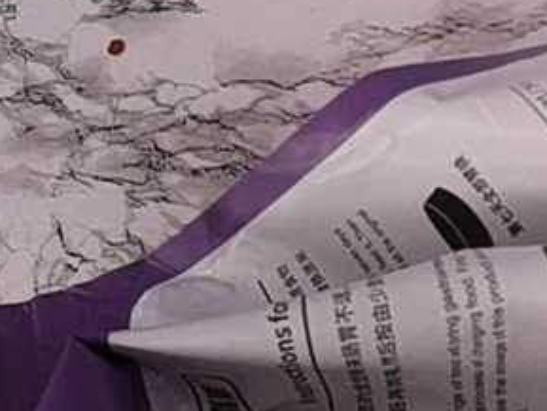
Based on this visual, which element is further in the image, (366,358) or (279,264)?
(279,264)

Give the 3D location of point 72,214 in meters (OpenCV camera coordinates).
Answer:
(-0.100, 0.006, 0.318)

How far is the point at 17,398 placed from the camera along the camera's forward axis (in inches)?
4.11

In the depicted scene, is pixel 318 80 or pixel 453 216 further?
pixel 318 80

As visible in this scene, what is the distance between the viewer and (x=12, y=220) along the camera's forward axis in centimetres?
32.5

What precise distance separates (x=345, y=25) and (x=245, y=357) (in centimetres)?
24.0

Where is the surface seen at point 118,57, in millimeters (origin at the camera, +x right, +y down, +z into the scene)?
(-82, -79, 336)

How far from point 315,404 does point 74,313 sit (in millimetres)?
47

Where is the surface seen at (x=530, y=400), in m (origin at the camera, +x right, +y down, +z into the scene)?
(0.044, 0.033, 0.102)

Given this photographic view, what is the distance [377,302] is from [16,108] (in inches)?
11.76

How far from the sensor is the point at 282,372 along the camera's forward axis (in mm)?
104

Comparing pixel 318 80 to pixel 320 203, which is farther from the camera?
pixel 318 80

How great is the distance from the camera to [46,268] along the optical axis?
0.314 meters

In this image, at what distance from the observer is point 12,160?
13.20 inches

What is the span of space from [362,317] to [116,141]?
0.810 ft

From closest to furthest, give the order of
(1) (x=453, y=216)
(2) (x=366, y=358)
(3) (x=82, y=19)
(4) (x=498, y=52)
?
(2) (x=366, y=358), (1) (x=453, y=216), (4) (x=498, y=52), (3) (x=82, y=19)

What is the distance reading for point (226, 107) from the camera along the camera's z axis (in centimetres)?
31.5

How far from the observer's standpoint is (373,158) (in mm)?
129

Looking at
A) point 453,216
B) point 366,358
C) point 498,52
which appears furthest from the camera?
point 498,52

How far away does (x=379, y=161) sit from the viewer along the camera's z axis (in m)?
0.128

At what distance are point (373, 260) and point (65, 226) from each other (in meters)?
0.226

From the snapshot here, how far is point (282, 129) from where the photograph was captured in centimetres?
30.5

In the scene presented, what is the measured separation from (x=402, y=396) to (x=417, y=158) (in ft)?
0.150
